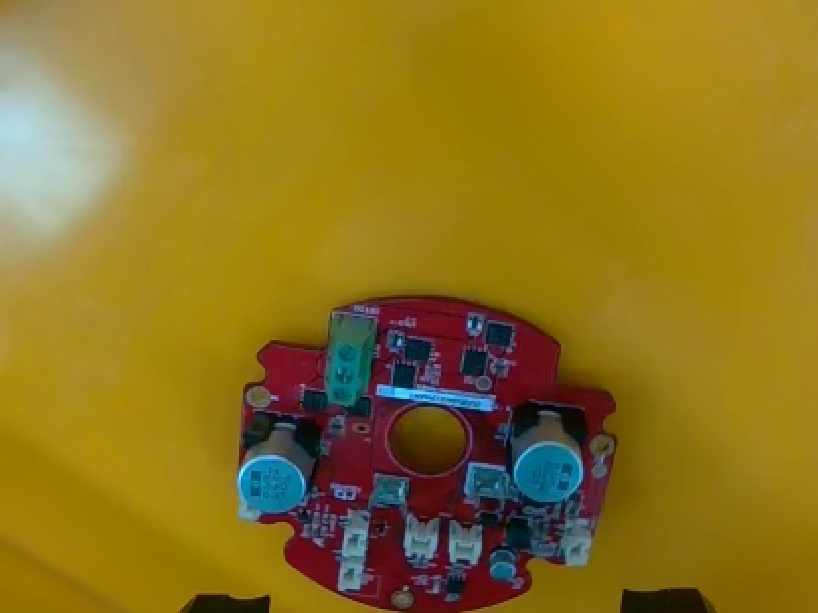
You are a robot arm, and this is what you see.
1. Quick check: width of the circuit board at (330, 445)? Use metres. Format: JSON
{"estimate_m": 0.088}
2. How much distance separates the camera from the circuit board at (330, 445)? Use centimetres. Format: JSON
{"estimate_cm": 18.6}
